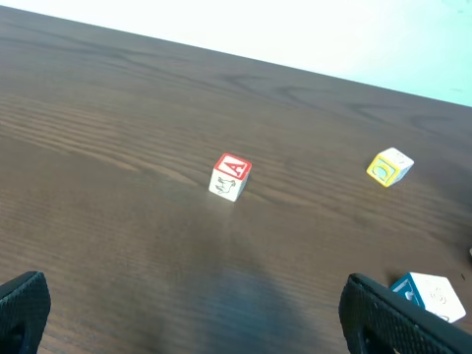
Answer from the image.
I'd like to know the width of the cube at pixel column 391, row 163. Measure in millimetres. No need to be exact.
Answer:
36
